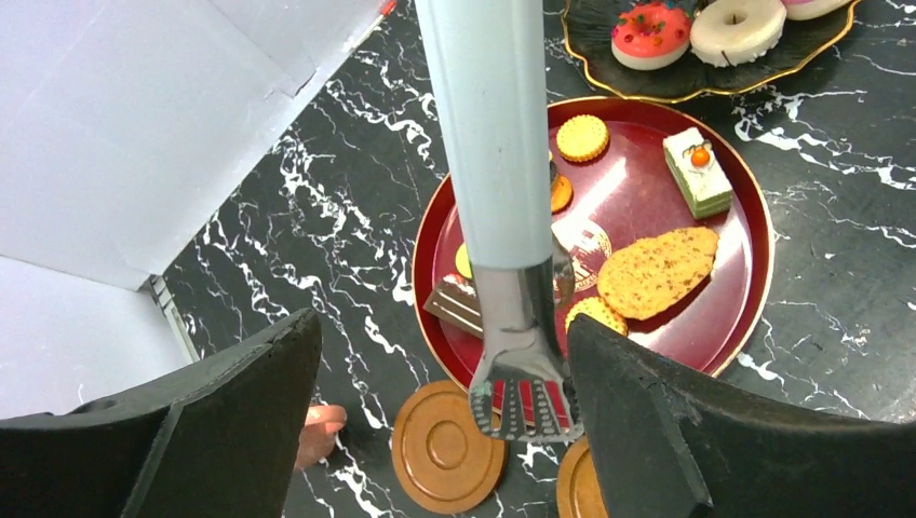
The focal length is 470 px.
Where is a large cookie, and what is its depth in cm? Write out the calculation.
Pixel: (654, 270)
Edges: (604, 299), (718, 240)
Apparent span = sqrt((718 - 604)^2 + (299 - 240)^2) = 128 px
Physical span ≈ 9.8 cm
Depth = focal length * physical span / apparent span = 470 * 9.8 / 128 = 36.0 cm
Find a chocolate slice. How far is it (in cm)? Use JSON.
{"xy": [453, 304], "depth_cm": 41.6}
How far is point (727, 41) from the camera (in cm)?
38.4
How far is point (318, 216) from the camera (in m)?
0.585
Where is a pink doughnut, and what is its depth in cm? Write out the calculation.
Pixel: (650, 35)
Edges: (611, 35), (688, 35)
Apparent span = 688 - 611 = 77 px
Physical span ≈ 6.5 cm
Depth = focal length * physical span / apparent span = 470 * 6.5 / 77 = 39.7 cm
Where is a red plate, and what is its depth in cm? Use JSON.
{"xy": [628, 205], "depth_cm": 41.1}
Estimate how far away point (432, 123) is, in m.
0.553
